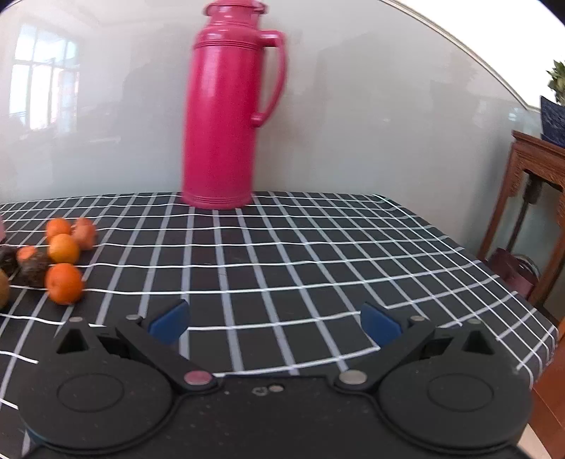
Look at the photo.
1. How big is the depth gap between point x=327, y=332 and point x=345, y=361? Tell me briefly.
by 2.9 centimeters
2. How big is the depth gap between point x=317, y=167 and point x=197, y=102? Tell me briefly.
by 21.2 centimeters
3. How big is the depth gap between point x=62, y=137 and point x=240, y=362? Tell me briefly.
by 20.8 centimeters
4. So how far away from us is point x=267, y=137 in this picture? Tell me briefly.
It's roughly 52.3 centimeters from the lens.
